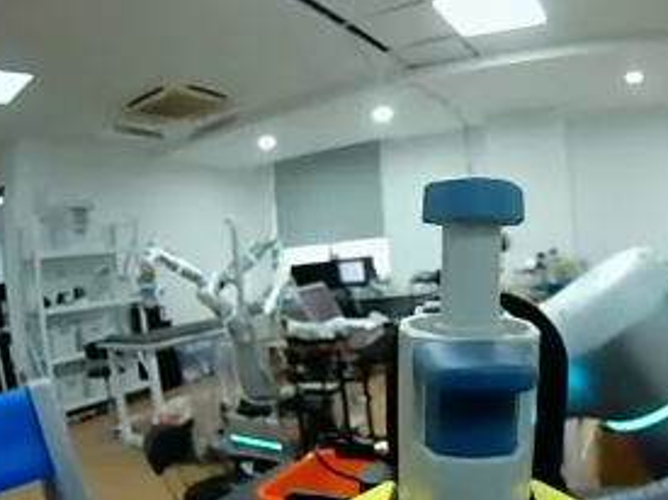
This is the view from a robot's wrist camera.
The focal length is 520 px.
### how far apart the surface at <316, 268> and the pipette @ <465, 489>
[A] 26.2 m [B] 6.1 m [C] 9.9 m [D] 16.1 m
[B]

### how far between the surface at <202, 222> and the surface at <42, 219>
[A] 0.5 m [B] 1.3 m [C] 0.8 m [D] 2.1 m
[D]

### I want to know how far the surface at <202, 222> is from the camera.
[A] 54.0 m [B] 12.4 m [C] 6.0 m [D] 25.9 m
[C]

### Could you estimate how far the surface at <246, 476> is from the camera?
[A] 0.8 m [B] 1.8 m [C] 3.9 m
[B]

### how far away is the surface at <217, 42> from the surface at <644, 212>
[A] 6.2 m [B] 2.8 m [C] 4.2 m [D] 9.3 m
[C]

